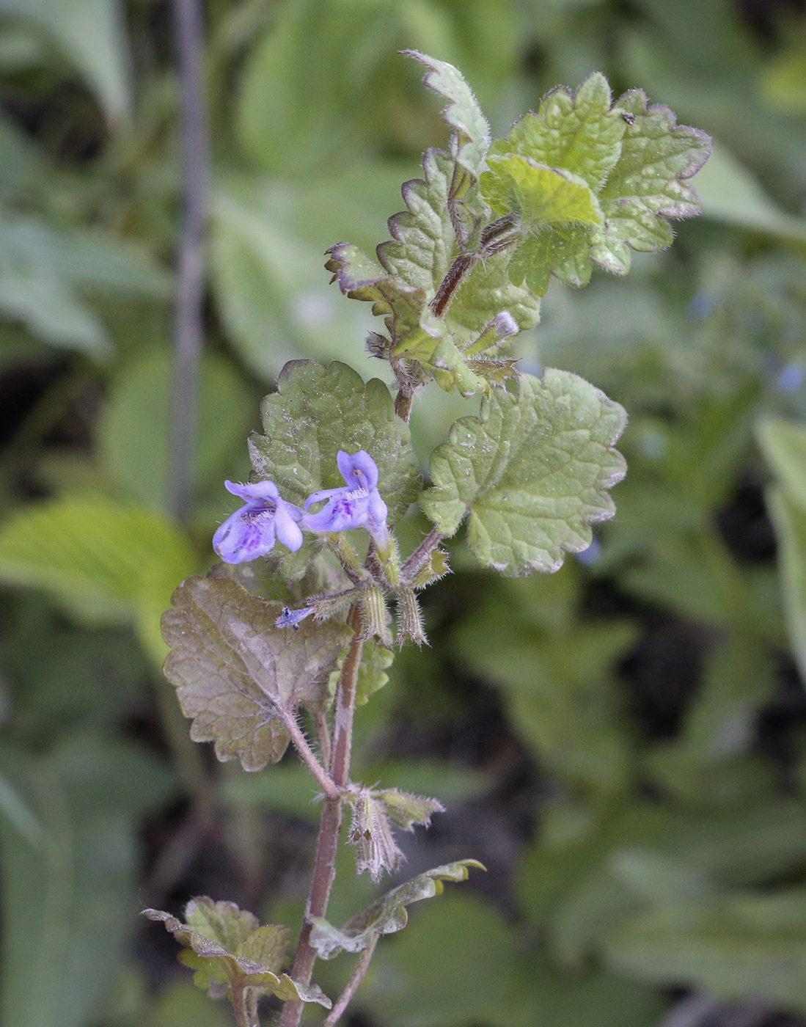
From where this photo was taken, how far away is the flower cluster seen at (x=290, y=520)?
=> 17.5 centimeters.
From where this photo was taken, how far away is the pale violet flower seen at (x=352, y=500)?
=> 17.5 centimeters.
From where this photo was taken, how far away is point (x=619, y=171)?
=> 18.7 centimeters.
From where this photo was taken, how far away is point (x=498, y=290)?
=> 19.3 centimeters.
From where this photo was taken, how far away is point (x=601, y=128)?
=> 18.3 centimeters.
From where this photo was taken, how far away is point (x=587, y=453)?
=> 19.7 centimeters.
